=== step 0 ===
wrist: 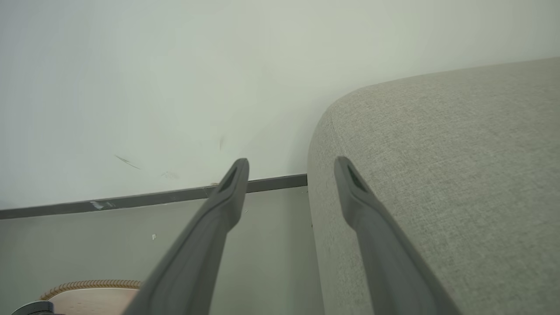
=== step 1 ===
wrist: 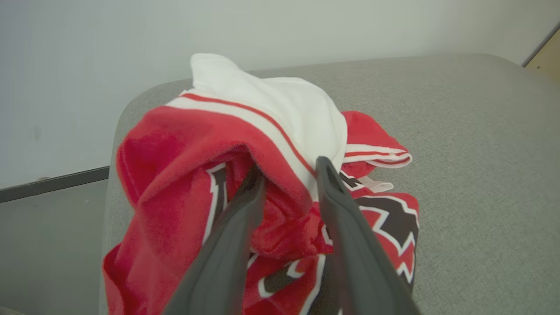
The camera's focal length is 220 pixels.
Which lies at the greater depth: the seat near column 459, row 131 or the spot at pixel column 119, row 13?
spot at pixel column 119, row 13
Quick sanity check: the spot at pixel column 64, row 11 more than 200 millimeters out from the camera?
Yes.
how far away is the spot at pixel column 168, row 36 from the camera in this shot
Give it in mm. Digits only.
390
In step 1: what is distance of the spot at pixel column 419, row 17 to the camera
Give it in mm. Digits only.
499
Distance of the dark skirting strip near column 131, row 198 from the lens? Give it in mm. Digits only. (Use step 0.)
642
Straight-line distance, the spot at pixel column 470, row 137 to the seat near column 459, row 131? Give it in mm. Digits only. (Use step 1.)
15
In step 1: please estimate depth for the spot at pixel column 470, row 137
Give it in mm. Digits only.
267
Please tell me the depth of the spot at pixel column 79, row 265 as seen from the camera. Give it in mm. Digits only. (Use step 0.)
534
